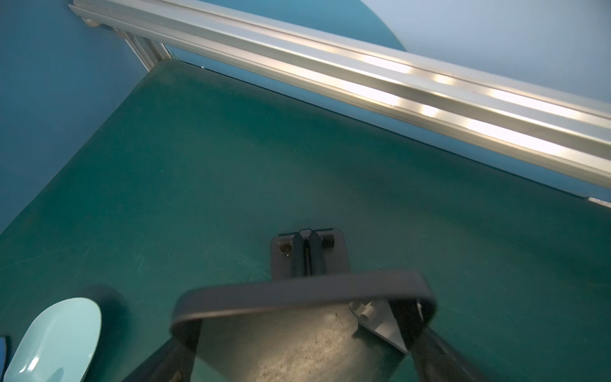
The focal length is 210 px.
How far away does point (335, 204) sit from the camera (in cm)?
22.3

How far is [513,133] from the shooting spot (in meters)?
0.146

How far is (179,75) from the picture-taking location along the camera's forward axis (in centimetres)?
31.6

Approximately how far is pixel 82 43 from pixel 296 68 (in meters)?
0.289

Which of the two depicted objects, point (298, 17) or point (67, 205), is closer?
point (298, 17)

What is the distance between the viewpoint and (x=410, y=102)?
0.533 ft

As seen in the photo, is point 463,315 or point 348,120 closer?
point 463,315

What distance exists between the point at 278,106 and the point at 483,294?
0.285 metres

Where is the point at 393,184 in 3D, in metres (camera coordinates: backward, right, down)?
(-0.226, 0.098, -0.026)

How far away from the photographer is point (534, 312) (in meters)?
0.176

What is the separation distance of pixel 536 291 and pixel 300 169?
0.235 meters

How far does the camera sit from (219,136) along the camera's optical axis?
0.269 metres

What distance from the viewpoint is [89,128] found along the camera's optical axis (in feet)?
0.953

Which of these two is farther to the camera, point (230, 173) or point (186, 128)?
point (186, 128)

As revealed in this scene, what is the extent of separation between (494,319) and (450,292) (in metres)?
0.036

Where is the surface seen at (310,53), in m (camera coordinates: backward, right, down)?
(-0.182, 0.008, -0.125)

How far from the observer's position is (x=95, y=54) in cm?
28.1
